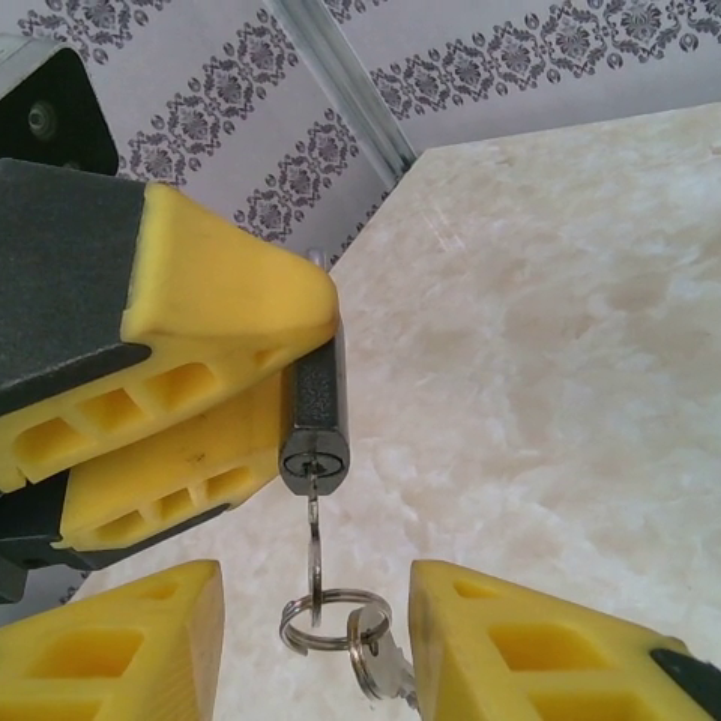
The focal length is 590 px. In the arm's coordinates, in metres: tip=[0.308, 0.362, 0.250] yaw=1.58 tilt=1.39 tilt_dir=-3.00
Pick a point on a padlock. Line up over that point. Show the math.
Padlock: at (314, 412)
Spot straight below the gripper: below the image
Offset right in the image ≈ 0.009 m
Offset up in the image ≈ 0.023 m
Image right, in the arm's axes = (cos(yaw), sin(yaw)) = (cos(1.58), sin(1.58)) = (-0.009, 1.000)
Image up, in the arm's axes = (-sin(yaw), cos(yaw)) = (-1.000, -0.009)
Move = offset right × image right + offset up × image up = 0.009 × (-0.009, 1.000) + 0.023 × (-1.000, -0.009) = (-0.023, 0.009) m
Goal = tip + move = (0.308, 0.362) + (-0.023, 0.009) = (0.285, 0.371) m
Length of the move = √((-0.023)² + 0.009²) = 0.025 m
Already lined up (within 0.02 m)? 0.025 ≥ 0.02, so no
